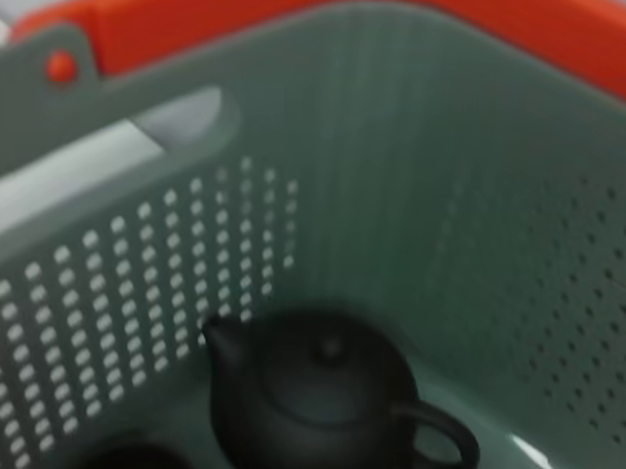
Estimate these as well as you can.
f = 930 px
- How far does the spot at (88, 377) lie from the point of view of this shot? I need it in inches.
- Somewhere near 13.0 in.
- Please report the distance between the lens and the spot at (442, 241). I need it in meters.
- The camera is 0.349 m from the spot at (442, 241).
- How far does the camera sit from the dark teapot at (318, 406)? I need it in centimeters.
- It's about 34.1 cm away.
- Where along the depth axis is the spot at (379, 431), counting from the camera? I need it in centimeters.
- Looks like 34.6 cm.
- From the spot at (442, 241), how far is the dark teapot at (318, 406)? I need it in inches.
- ~3.0 in
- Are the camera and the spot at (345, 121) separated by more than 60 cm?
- No
